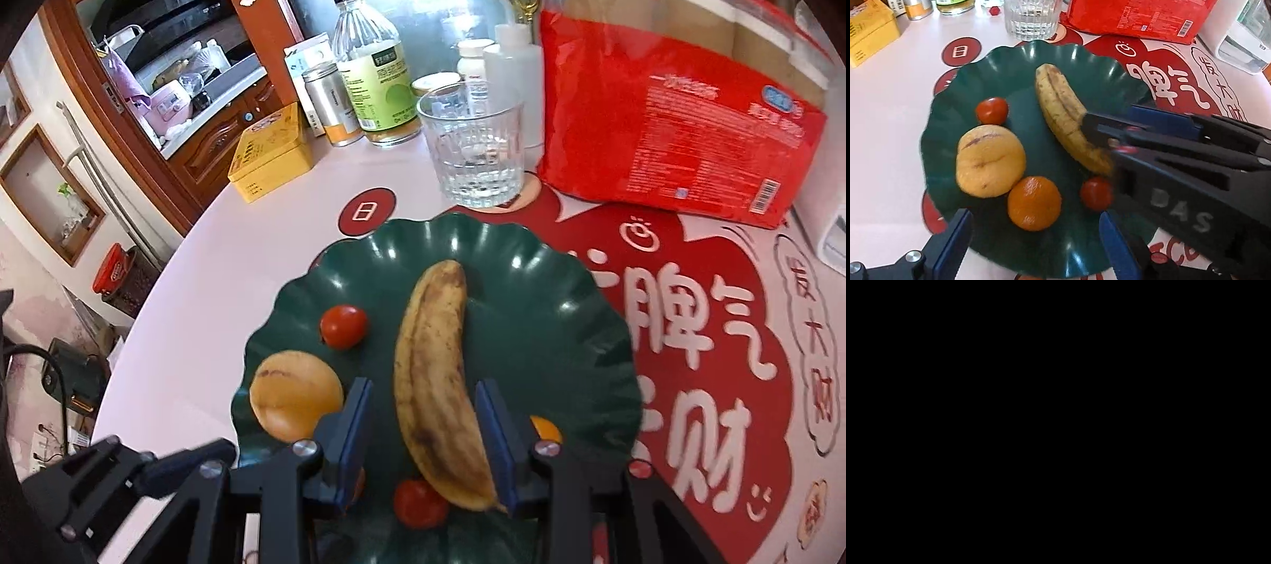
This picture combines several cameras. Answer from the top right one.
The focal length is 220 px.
A grasp on the orange located at <1034, 202> requires a jaw opening of about 3.8 centimeters.
Along the camera's viewing axis, the orange located at <1034, 202> is 14.7 centimeters out.
The green plate located at <948, 114> and the orange located at <1034, 202> sit about 11.4 centimeters from each other.
